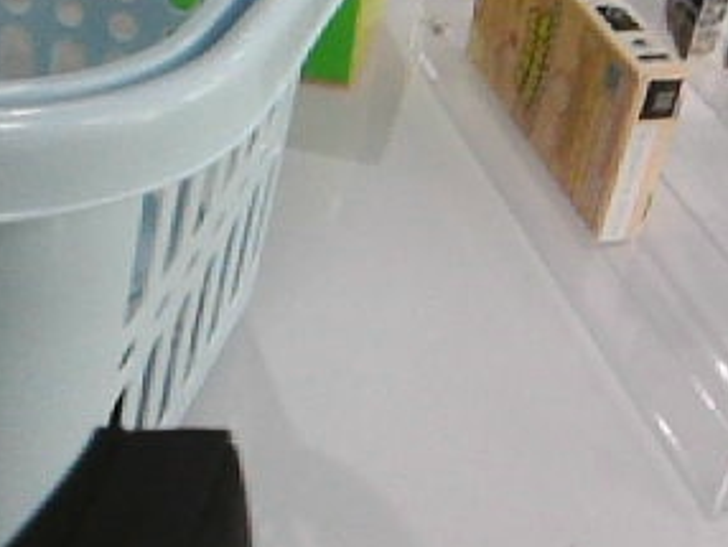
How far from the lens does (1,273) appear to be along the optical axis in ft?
0.854

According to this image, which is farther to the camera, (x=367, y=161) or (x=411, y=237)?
(x=367, y=161)

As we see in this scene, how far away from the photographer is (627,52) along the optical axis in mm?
480

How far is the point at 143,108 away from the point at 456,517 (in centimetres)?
21.8

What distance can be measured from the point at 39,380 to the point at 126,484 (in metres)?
0.200

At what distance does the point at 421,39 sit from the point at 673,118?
17.9 cm

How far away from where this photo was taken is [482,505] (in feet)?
1.356

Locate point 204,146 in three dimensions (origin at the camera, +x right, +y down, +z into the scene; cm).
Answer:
(-3.0, -2.5, 24.5)

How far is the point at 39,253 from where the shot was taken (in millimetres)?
258

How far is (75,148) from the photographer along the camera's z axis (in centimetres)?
22.6

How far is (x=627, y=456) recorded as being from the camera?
0.435 m

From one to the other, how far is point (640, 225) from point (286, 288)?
0.502ft

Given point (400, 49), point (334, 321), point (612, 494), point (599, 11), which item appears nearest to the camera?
point (612, 494)

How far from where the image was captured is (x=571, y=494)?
16.52 inches

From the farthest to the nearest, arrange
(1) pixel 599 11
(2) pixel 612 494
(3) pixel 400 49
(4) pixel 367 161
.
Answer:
(3) pixel 400 49 → (4) pixel 367 161 → (1) pixel 599 11 → (2) pixel 612 494

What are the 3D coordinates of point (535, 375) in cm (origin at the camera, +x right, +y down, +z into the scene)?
(6.3, 3.8, 46.2)

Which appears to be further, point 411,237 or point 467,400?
point 411,237

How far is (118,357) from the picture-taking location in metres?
0.310

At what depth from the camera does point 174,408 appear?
0.392m

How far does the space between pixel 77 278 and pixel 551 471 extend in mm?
209

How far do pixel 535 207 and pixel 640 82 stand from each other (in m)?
0.088

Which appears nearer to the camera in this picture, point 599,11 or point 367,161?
point 599,11

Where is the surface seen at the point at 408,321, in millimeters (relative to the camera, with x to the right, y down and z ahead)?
(17, 18, 477)
